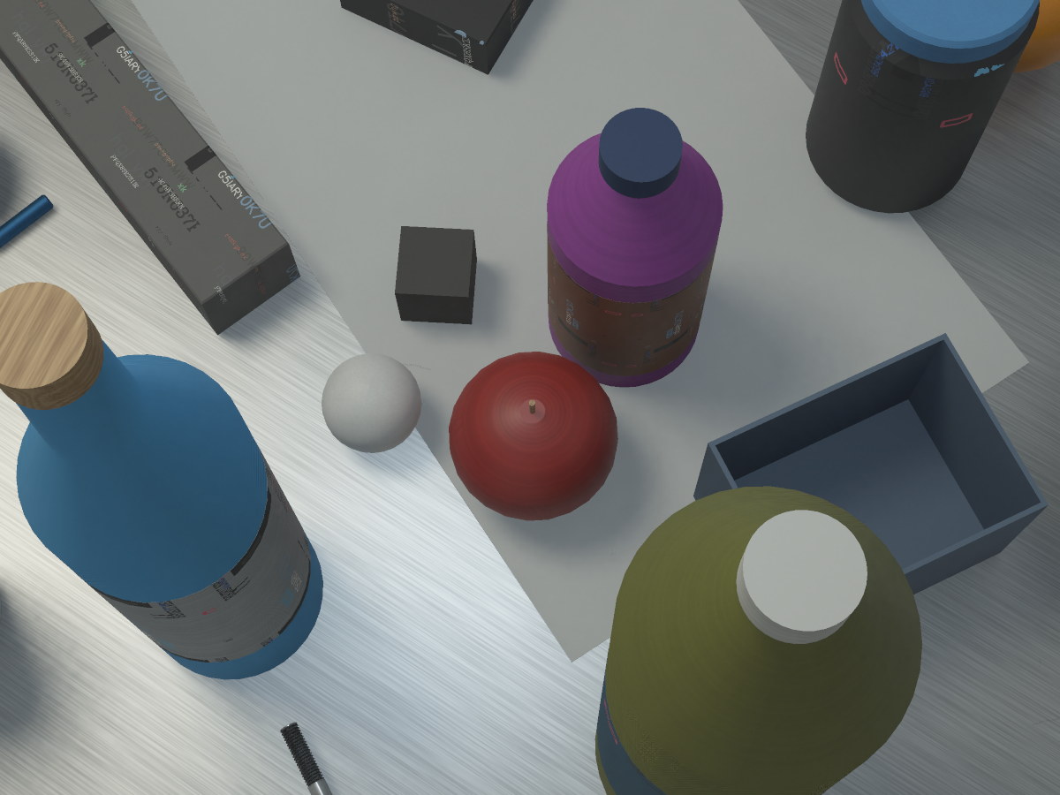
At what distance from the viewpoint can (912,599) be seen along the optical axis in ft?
1.597

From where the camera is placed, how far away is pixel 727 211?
30.93 inches

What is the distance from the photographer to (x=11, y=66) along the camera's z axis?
0.787 metres

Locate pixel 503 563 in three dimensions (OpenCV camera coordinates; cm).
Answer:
(-1.1, 7.1, 73.3)

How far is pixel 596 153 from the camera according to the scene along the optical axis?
64.1 cm

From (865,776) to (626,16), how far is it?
370 mm

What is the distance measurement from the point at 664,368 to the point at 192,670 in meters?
0.240

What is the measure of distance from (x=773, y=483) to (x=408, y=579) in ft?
0.534

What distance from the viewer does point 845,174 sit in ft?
2.496

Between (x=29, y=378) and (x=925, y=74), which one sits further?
(x=925, y=74)

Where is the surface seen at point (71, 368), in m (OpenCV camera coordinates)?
(-0.119, -0.007, 0.443)

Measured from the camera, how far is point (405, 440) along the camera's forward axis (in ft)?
2.467

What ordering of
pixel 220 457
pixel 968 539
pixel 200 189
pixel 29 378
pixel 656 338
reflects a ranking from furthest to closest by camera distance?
pixel 200 189
pixel 656 338
pixel 968 539
pixel 220 457
pixel 29 378

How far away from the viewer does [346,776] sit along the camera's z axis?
0.704 m

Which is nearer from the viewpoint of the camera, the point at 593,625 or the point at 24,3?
the point at 593,625

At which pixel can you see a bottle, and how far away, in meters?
(155, 492), 0.519 meters

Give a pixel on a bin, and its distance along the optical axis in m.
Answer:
(895,461), 0.742 m

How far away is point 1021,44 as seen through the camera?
2.189 feet

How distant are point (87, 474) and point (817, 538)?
220 millimetres
